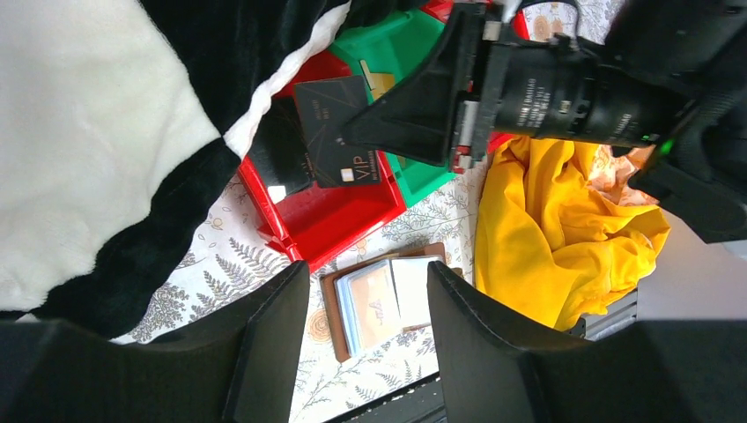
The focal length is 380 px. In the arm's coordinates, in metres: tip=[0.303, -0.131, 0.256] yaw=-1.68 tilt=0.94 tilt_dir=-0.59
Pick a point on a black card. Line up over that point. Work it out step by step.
Black card: pixel (330, 99)
Spot straight below the gripper: (232, 218)
Gap right in the picture: about 0.052 m
Gap up in the picture: about 0.096 m
Picture right, in the arm's axes = (cos(yaw), sin(yaw)) = (cos(-1.68), sin(-1.68)) = (-0.109, -0.994)
Picture up, in the arm's axes = (-sin(yaw), cos(yaw)) = (0.994, -0.109)
Move = gap right * picture right + gap up * picture up = 0.052 * (-0.109, -0.994) + 0.096 * (0.994, -0.109) = (0.090, -0.062) m
Goal = tip + move = (0.303, -0.131) + (0.090, -0.062) = (0.393, -0.193) m
Distance to move = sqrt(0.090^2 + (-0.062)^2) = 0.109 m
Lined up before moving (within 0.02 m)? 0.109 >= 0.02, so no
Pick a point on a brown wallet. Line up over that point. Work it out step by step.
Brown wallet: pixel (432, 250)
Spot straight below the gripper: (232, 218)
Gap right in the picture: about 0.226 m
Gap up in the picture: about -0.048 m
Picture right, in the arm's axes = (cos(yaw), sin(yaw)) = (cos(-1.68), sin(-1.68)) = (-0.109, -0.994)
Picture up, in the arm's axes = (-sin(yaw), cos(yaw)) = (0.994, -0.109)
Move = gap right * picture right + gap up * picture up = 0.226 * (-0.109, -0.994) + (-0.048) * (0.994, -0.109) = (-0.072, -0.219) m
Goal = tip + move = (0.303, -0.131) + (-0.072, -0.219) = (0.231, -0.350) m
Distance to move = sqrt((-0.072)^2 + (-0.219)^2) = 0.231 m
Lined up before moving (within 0.02 m)? 0.231 >= 0.02, so no
